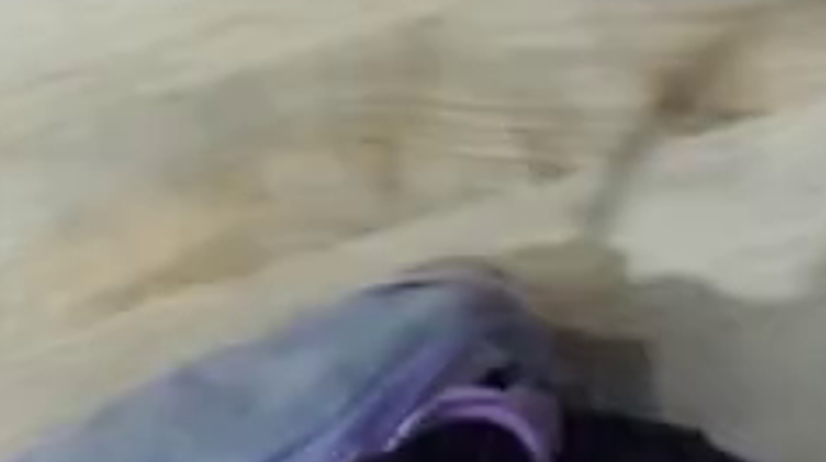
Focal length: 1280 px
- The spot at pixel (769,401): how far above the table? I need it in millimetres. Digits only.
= 0
